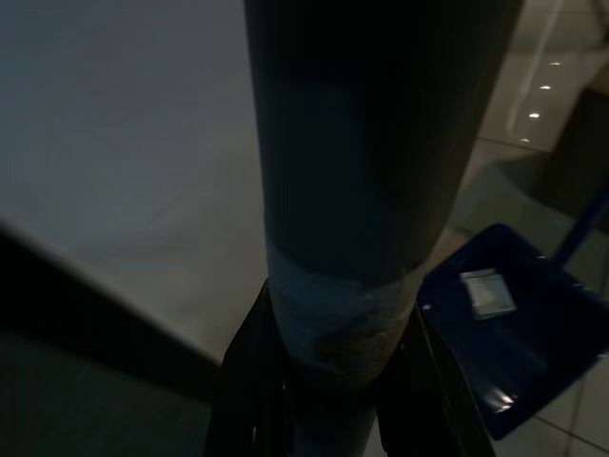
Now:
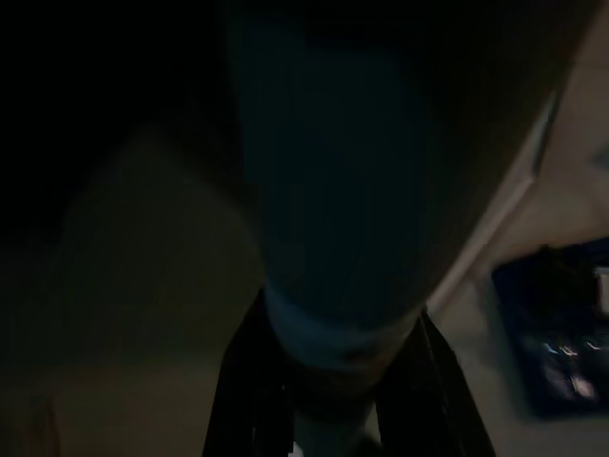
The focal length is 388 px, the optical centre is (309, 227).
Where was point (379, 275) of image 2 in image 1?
on the gripper
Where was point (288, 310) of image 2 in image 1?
on the gripper
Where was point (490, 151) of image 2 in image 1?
on the gripper
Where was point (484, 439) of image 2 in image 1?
on the gripper
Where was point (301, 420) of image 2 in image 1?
on the gripper
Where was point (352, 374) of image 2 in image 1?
on the gripper
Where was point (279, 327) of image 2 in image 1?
on the gripper
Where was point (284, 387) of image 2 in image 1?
on the gripper
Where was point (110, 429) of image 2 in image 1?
out of view
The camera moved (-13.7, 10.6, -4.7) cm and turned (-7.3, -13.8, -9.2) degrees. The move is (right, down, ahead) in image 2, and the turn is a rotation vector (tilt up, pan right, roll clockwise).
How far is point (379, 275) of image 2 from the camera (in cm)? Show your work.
Same point in image 1: it moves with the camera, so can't triangulate
Estimated depth ≈ 4.8 cm
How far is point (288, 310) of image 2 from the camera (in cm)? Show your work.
Same point in image 1: it moves with the camera, so can't triangulate
Estimated depth ≈ 5.8 cm
